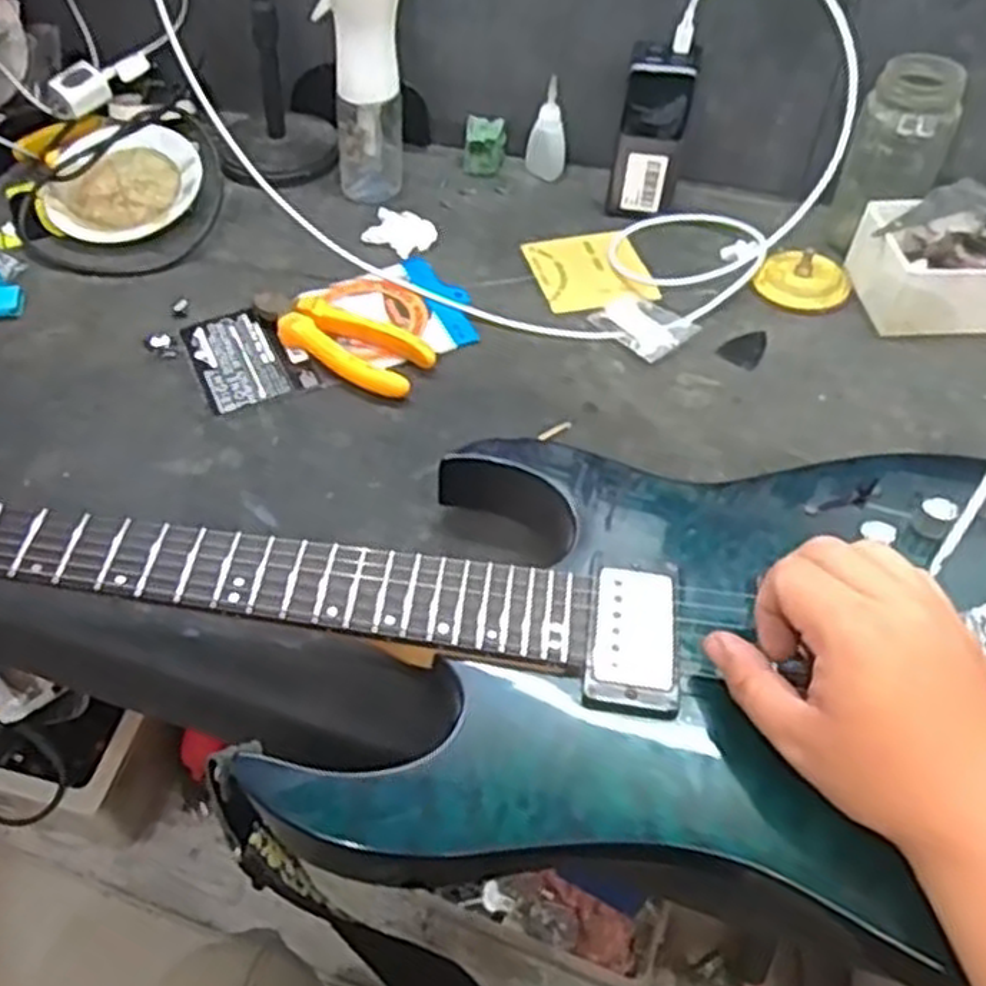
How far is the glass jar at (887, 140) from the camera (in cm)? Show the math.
Edge pixels: (909, 52), (843, 253)
Real span across the line of sight ~ 16.0 cm
Span in the image = sqrt((909 - 843)**2 + (253 - 52)**2) = 212 px
Focal length ~ 960 px
Distance from the camera = focal length * real span / span in the image = 960 * 16.0 / 212 = 72.5 cm
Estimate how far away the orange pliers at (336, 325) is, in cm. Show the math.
Edge pixels: (277, 318), (411, 386)
Real span across the line of sight ~ 11.3 cm
Span in the image = sqrt((411 - 277)**2 + (386 - 318)**2) = 150 px
Distance from the camera = focal length * real span / span in the image = 960 * 11.3 / 150 = 72.3 cm
